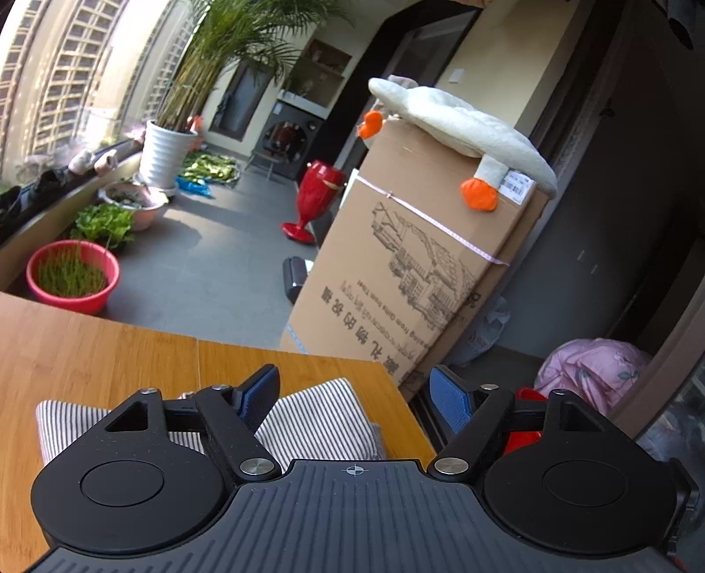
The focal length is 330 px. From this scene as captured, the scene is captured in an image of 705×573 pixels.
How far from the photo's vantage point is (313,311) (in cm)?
102.9

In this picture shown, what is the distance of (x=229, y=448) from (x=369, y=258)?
2.707ft

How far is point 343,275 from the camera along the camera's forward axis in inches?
37.20

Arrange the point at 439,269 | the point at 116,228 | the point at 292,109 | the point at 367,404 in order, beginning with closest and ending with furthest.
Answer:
the point at 367,404, the point at 439,269, the point at 116,228, the point at 292,109

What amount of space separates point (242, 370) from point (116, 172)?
61.95 inches

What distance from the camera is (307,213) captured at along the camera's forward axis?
6.678 ft

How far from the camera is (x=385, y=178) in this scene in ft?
2.781

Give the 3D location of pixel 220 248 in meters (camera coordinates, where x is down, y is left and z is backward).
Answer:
(-0.215, 0.670, -1.551)

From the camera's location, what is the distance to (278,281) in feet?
5.197

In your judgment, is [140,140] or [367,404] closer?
[367,404]

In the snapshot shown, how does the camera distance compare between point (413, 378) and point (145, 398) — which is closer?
point (145, 398)

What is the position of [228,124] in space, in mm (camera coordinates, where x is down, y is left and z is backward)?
(-1850, 1379, -3118)

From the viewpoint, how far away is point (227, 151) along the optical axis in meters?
3.139

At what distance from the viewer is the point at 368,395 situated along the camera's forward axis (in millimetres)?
396

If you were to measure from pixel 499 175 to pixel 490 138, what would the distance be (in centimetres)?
7.9

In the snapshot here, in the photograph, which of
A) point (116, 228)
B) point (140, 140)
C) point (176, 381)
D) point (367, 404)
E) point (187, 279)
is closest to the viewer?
point (176, 381)

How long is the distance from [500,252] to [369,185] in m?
0.414

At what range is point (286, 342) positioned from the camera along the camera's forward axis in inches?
44.26

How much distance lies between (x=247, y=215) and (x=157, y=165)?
0.741m

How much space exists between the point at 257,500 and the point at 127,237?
4.588ft

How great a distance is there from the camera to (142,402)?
0.079 metres

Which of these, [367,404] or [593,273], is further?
[593,273]

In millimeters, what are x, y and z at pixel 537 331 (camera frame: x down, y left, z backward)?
(280, -1302, -2065)
